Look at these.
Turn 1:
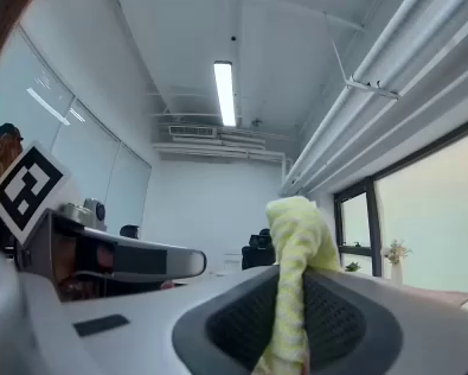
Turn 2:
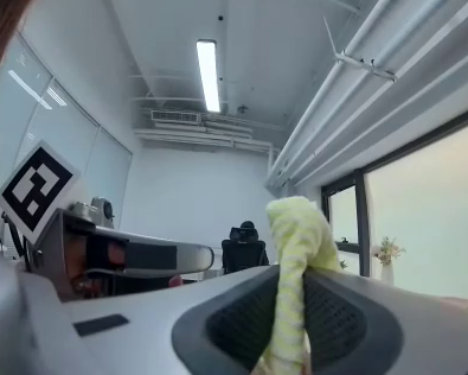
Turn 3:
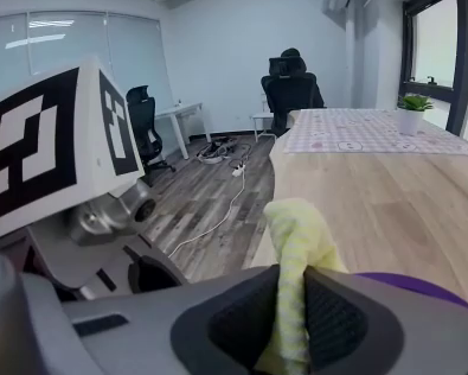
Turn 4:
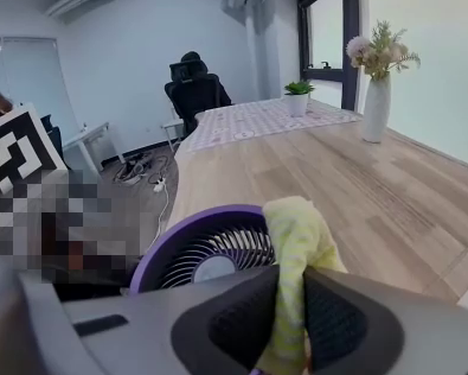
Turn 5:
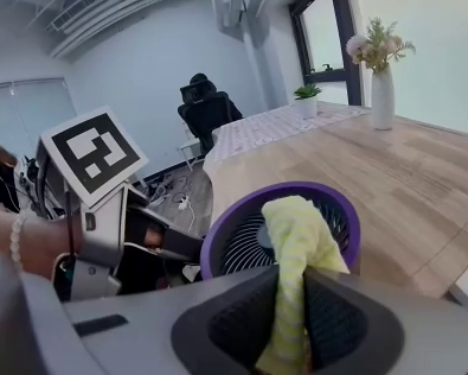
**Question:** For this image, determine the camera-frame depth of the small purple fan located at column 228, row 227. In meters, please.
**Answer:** 0.20 metres

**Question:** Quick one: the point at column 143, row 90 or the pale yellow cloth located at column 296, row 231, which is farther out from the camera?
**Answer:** the point at column 143, row 90

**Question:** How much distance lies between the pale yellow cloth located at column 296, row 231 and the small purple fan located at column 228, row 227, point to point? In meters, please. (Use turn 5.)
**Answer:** 0.11 metres

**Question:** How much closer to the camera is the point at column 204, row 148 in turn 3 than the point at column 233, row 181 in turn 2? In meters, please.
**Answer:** 0.87 metres

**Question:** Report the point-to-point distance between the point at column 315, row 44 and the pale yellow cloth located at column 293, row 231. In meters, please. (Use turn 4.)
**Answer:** 2.20 metres

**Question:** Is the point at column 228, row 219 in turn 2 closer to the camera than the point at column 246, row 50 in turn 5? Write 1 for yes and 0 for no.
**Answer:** 0

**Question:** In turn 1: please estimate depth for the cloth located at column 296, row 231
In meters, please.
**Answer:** 0.10 metres

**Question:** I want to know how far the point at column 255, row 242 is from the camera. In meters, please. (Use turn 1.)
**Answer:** 2.28 metres

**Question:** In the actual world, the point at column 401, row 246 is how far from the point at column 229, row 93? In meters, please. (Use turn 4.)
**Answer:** 3.13 metres

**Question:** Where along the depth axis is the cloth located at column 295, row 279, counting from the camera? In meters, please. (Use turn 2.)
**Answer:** 0.09 metres

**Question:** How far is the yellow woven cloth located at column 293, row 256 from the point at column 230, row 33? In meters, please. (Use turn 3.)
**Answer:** 3.52 metres

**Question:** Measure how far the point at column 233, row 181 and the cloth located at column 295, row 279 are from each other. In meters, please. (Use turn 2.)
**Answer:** 3.72 metres

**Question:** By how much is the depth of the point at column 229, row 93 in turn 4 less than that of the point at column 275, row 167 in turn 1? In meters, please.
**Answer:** 1.23 metres

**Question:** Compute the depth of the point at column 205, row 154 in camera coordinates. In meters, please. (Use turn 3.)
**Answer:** 2.78 metres

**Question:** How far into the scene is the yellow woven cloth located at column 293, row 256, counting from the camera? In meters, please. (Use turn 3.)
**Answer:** 0.10 metres

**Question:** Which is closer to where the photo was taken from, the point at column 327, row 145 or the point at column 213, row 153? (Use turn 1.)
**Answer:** the point at column 327, row 145

